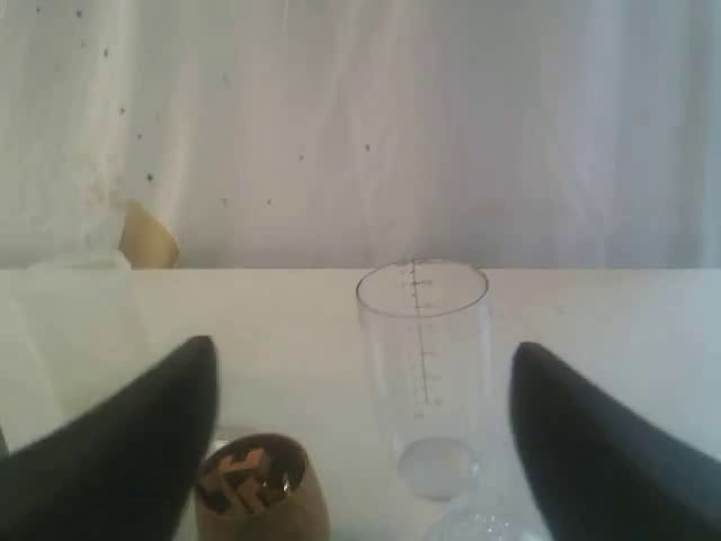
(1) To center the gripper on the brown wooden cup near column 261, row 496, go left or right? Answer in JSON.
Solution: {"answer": "left"}
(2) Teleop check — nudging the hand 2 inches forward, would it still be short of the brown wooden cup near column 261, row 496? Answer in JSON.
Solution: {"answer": true}
